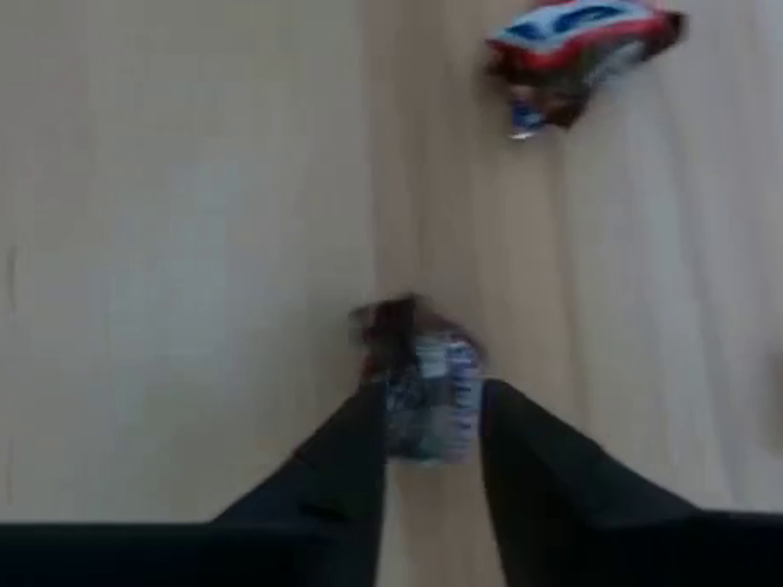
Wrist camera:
Would you need to add to the red-and-blue candy bar located at (579, 41)'s x-coordinate to reach the centre's x? Return JSON.
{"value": "no"}

If this shot were displayed unmirrored, unlike a selfie preview, is the small dark wrapped candy located at (425, 391) on the right or left of the red-and-blue candy bar located at (579, 41)? Return JSON.
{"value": "left"}

If this photo were flipped upside down, would the red-and-blue candy bar located at (579, 41) appear below the small dark wrapped candy located at (425, 391)? Return JSON.
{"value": "yes"}

